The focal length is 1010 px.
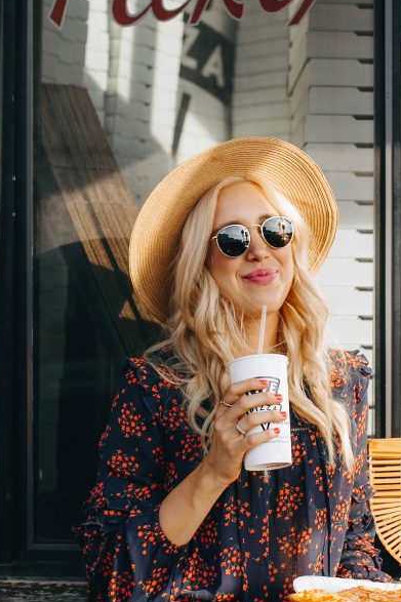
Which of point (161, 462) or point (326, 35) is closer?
point (161, 462)

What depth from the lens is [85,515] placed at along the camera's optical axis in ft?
7.04

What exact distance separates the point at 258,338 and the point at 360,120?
1097mm

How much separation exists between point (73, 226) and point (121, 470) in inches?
43.4

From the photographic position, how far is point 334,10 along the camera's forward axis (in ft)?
10.2

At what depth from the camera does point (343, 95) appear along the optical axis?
10.2 ft

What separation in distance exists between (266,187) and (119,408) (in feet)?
1.96

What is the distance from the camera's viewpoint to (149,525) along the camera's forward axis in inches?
81.0

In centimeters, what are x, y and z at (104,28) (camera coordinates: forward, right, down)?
(312, -30, -85)

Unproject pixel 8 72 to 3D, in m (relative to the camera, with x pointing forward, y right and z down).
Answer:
(2.96, -0.56, -0.67)

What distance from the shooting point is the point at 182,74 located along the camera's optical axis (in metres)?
3.19

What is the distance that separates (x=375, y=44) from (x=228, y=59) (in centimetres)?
48

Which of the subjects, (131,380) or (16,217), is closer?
(131,380)

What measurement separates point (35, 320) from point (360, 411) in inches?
43.1

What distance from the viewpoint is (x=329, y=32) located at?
312cm

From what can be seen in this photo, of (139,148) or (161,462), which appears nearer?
(161,462)

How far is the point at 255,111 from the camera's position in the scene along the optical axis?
319 centimetres

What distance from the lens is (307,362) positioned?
226cm

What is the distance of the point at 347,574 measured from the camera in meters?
2.26

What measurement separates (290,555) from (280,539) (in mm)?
38

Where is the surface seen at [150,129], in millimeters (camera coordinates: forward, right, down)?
(3204, -159, -545)
